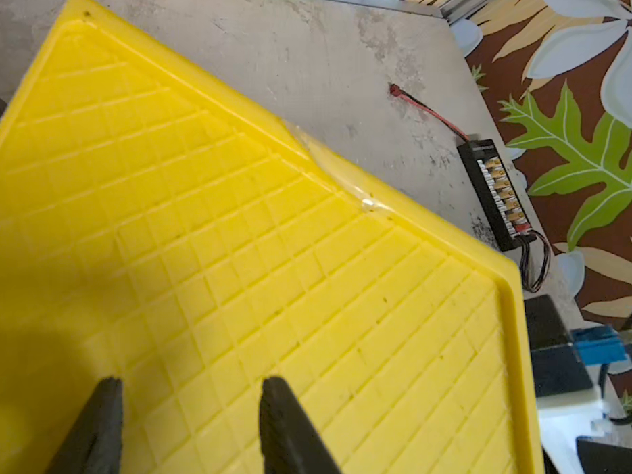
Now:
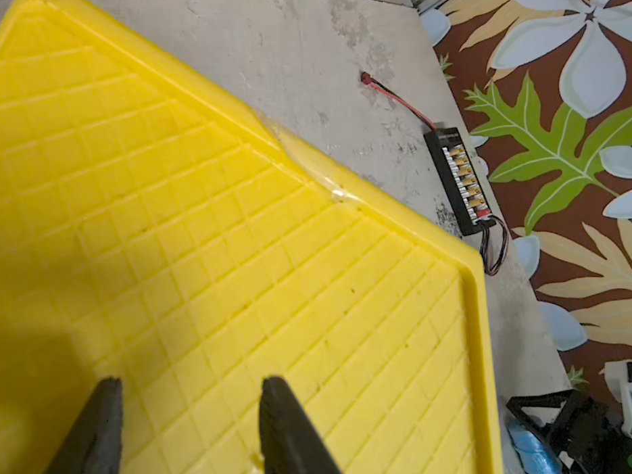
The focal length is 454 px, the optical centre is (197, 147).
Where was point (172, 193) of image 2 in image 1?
[206, 201]
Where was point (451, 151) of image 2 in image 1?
[486, 164]
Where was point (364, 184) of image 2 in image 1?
[395, 194]
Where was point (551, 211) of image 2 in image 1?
[596, 226]
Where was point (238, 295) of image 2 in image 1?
[271, 301]
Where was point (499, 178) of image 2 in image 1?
[539, 191]
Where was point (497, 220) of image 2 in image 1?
[538, 235]
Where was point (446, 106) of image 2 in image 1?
[480, 117]
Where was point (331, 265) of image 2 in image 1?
[363, 274]
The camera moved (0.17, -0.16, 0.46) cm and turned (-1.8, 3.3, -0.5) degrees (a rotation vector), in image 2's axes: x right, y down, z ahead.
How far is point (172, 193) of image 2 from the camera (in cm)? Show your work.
In image 1: (206, 201)
Lens distortion: small
Corrected for the turn = (206, 201) rotated by (1.8, -3.3, 0.5) degrees = (179, 187)
Disparity in x = 179 - 172 = 7 px, too small to triangulate
Estimated depth ≈ 12.3 cm
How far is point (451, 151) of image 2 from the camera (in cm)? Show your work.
In image 1: (486, 164)
Lens distortion: small
Corrected for the turn = (486, 164) rotated by (1.8, -3.3, 0.5) degrees = (450, 152)
Disparity in x = 450 - 451 = -1 px, too small to triangulate
Estimated depth ≈ 63.7 cm
